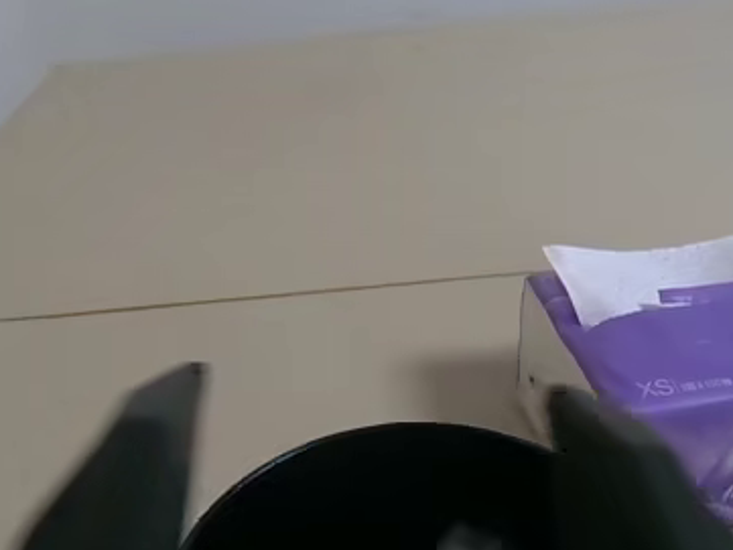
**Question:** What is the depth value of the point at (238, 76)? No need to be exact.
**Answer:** 32 inches

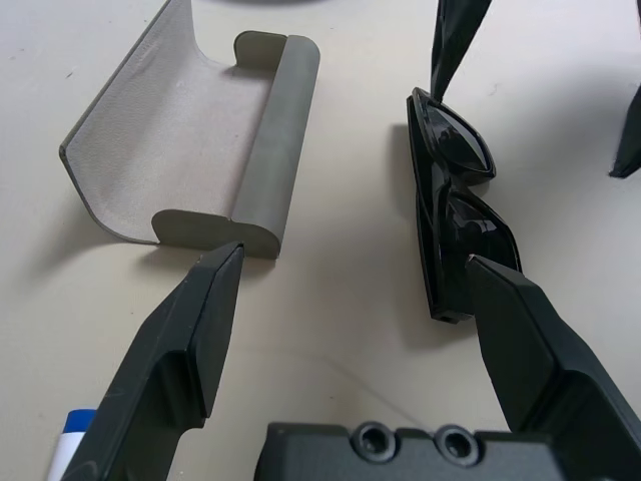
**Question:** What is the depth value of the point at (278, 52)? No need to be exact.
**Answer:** 10 inches

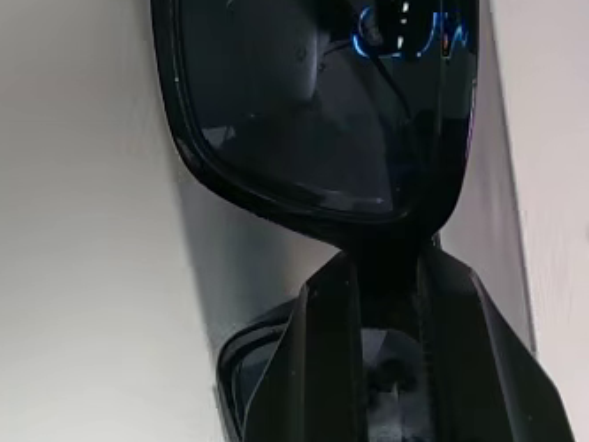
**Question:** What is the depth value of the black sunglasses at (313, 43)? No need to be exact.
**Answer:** 5 inches

